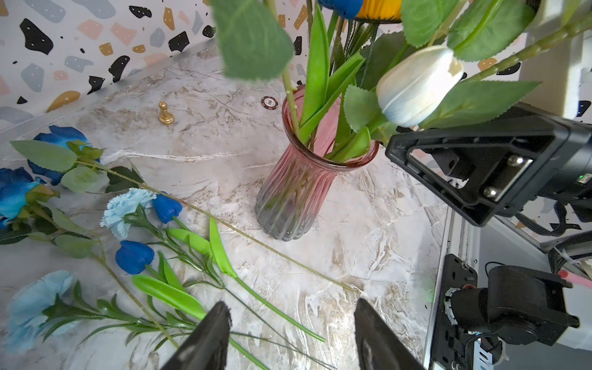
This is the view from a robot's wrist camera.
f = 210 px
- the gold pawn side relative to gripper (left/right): Left.
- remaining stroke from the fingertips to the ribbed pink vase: 16.8 centimeters.
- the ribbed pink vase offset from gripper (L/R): Right 0.7 centimeters.
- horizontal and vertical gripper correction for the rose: Left 31.3 centimeters, then up 2.4 centimeters.
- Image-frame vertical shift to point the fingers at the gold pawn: Up.
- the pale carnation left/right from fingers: Left 21.3 centimeters.
